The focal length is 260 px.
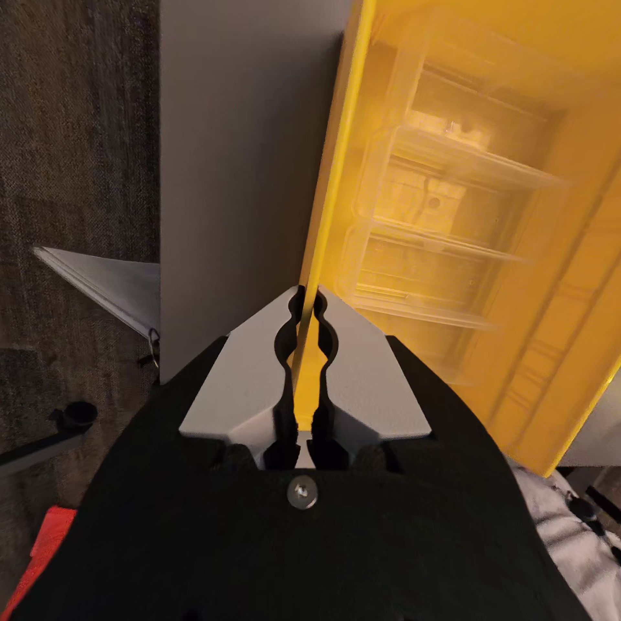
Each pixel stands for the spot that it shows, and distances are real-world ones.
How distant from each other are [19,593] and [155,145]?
1744mm

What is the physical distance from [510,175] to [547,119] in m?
0.048

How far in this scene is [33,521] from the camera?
1.171 metres

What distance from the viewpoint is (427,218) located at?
0.697ft

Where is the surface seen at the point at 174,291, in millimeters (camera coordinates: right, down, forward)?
(-108, -15, 207)

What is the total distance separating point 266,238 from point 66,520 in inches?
66.62

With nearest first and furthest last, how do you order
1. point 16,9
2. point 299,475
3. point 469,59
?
point 299,475
point 469,59
point 16,9

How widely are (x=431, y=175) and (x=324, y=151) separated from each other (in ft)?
0.301

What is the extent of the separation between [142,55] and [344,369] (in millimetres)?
1020

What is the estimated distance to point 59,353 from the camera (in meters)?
0.919

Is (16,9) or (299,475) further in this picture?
(16,9)

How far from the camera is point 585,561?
14.34 inches

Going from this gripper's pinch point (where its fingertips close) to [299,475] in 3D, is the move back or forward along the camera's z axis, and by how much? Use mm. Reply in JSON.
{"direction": "back", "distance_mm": 100}

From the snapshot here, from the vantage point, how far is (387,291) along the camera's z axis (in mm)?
230

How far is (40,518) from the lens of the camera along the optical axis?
1171mm

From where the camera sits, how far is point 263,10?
0.159m

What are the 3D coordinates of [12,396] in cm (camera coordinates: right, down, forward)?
(-108.2, 31.3, 94.7)

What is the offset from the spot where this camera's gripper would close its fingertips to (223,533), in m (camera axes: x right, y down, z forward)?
(-0.014, 0.053, -0.108)

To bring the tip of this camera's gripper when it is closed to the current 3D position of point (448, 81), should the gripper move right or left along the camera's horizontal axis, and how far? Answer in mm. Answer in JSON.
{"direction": "right", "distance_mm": 96}

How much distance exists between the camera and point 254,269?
0.696 feet

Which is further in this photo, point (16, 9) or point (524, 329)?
point (16, 9)

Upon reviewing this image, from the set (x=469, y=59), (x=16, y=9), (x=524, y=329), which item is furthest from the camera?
(x=16, y=9)

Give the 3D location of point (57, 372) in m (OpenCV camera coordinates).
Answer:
(-0.917, 0.225, 0.942)

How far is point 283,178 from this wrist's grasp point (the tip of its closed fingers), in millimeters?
94

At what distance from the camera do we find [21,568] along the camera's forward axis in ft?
4.155

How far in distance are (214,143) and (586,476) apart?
0.937m
